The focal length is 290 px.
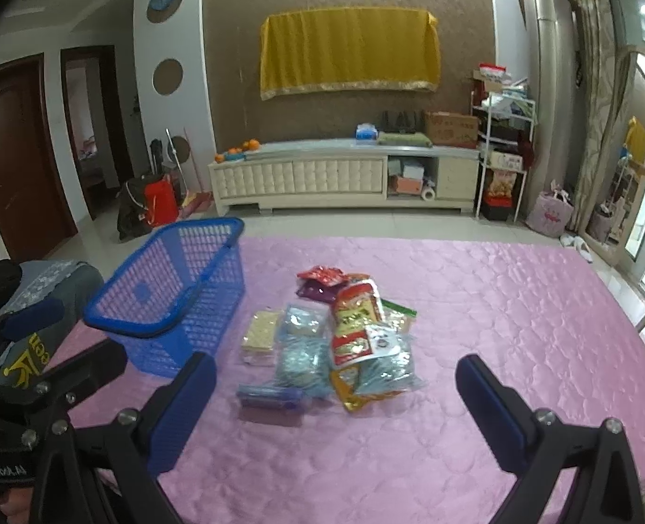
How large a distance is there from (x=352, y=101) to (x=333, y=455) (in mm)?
1825

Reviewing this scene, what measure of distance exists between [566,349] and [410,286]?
277 millimetres

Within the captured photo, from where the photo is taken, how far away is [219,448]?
24.4cm

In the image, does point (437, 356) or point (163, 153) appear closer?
point (437, 356)

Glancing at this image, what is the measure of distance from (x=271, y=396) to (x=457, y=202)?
1.626 meters

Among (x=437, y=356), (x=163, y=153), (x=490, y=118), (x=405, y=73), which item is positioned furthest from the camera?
(x=163, y=153)

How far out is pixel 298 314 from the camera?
1.251 feet

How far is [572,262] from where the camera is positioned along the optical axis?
0.459 meters

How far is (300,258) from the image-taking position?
54.0cm

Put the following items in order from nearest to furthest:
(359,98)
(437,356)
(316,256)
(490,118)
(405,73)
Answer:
(437,356), (316,256), (490,118), (405,73), (359,98)

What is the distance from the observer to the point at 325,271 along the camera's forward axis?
1.559ft

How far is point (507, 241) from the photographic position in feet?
4.324

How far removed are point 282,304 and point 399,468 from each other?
28.9cm

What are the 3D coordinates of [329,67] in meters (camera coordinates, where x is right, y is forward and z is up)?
(0.030, 1.436, 1.169)

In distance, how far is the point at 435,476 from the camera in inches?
7.91

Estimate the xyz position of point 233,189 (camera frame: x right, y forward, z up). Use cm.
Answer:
(-55.4, 168.9, 44.9)

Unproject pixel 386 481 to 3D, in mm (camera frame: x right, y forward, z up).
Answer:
(58, 206, -206)

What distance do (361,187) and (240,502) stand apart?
158.1 cm

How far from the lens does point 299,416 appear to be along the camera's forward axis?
27.7 cm

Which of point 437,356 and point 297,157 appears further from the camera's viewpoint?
point 297,157

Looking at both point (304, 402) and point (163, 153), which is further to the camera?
point (163, 153)

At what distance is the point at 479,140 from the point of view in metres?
1.380

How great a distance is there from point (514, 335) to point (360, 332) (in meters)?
0.232
